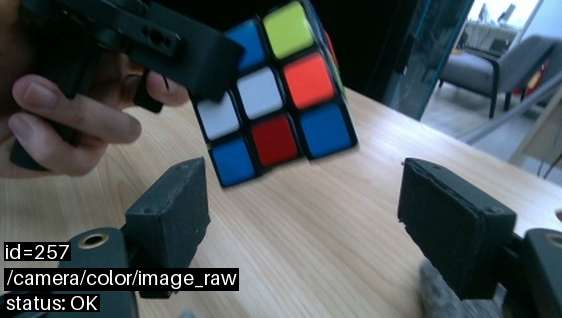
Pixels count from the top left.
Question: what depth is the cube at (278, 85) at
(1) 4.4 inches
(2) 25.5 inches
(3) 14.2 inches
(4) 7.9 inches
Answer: (1)

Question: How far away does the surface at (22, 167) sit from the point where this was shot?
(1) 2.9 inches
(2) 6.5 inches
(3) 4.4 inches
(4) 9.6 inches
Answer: (2)

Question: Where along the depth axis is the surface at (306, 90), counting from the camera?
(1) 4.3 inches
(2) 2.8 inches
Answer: (1)

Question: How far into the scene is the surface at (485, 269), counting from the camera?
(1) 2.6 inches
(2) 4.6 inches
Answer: (1)

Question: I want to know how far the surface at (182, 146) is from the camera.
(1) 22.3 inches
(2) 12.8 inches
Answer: (2)

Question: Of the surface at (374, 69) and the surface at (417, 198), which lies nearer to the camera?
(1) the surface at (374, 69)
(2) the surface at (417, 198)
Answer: (2)

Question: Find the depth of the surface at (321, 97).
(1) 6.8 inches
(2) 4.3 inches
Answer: (2)

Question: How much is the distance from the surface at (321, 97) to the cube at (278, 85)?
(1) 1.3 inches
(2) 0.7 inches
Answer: (2)

